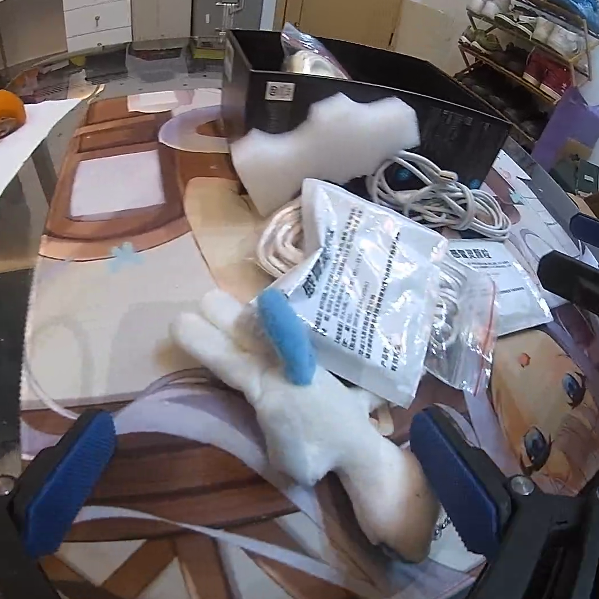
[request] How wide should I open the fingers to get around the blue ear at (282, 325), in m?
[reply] 0.012 m
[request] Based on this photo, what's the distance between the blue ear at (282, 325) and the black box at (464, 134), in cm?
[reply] About 17.5 cm apart.
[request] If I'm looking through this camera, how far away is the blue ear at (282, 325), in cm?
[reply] Estimated at 10.7 cm.
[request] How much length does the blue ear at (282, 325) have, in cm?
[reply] About 3.2 cm.
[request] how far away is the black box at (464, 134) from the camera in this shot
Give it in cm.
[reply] 17.2 cm or so.
